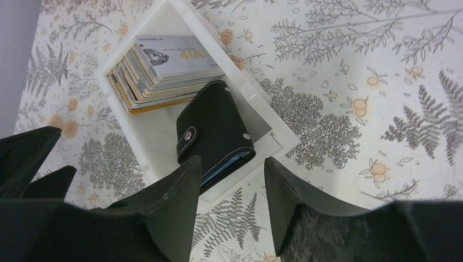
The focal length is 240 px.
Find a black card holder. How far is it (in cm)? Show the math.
Pixel: (213, 136)
Opposite edges: (177, 157), (239, 115)
Apparent size = sqrt((239 - 177)**2 + (157 - 115)**2) = 75 px
Physical size ~ 7.4 cm
Distance = focal length * physical size / apparent size = 240 * 7.4 / 75 = 23.7 cm
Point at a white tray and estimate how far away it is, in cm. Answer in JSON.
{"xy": [172, 18], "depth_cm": 23.1}
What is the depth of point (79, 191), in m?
0.351
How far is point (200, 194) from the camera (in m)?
0.212
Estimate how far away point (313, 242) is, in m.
0.060
